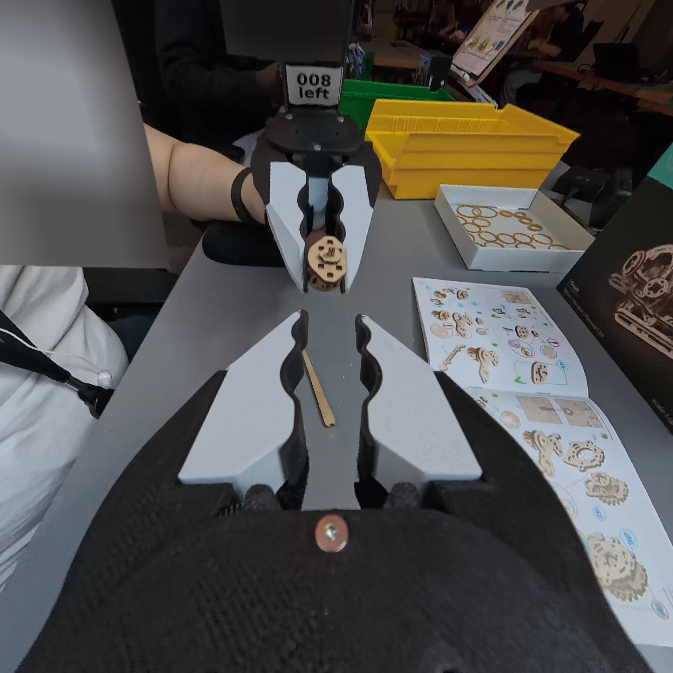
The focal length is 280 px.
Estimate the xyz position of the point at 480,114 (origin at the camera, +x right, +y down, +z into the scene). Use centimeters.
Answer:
(29.4, -45.1, 57.5)

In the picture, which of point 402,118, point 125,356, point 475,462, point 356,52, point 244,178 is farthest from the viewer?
point 356,52

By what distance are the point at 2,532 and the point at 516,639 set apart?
37.8 centimetres

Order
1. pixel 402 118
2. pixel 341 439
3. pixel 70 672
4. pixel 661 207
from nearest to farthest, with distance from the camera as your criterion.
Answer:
pixel 70 672 → pixel 341 439 → pixel 661 207 → pixel 402 118

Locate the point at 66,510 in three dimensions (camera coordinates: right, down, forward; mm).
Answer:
(-170, 110, 178)

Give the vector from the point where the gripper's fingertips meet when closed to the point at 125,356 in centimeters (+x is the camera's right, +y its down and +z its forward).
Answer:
(-28.6, 4.0, 23.1)

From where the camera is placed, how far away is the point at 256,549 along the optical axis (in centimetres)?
4.8

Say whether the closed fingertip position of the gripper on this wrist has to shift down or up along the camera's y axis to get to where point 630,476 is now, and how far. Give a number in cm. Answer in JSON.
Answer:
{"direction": "down", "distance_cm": 11.5}

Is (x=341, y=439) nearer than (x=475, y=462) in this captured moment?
No

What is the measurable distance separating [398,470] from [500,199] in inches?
21.84

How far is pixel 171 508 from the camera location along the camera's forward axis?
58mm

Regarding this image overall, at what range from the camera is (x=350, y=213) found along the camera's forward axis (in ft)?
0.618

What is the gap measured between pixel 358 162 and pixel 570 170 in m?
0.597

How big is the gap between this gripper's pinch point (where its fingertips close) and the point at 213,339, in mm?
168

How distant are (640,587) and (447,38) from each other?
5667mm

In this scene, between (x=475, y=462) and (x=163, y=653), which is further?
(x=475, y=462)

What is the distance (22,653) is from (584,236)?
24.79 inches

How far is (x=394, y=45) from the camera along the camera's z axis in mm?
1844

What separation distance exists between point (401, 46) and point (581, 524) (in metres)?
2.581

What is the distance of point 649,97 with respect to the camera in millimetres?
1486

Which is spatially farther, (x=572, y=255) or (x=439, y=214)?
(x=439, y=214)

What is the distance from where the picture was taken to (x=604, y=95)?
186.0 centimetres

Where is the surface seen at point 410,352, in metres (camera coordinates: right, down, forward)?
(0.027, 0.006, 0.103)

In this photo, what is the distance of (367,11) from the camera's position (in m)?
3.288

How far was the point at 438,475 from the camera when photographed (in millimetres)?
63

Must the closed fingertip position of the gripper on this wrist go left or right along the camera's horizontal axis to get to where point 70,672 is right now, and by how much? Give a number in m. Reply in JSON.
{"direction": "left", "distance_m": 0.033}

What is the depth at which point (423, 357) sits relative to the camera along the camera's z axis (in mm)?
273
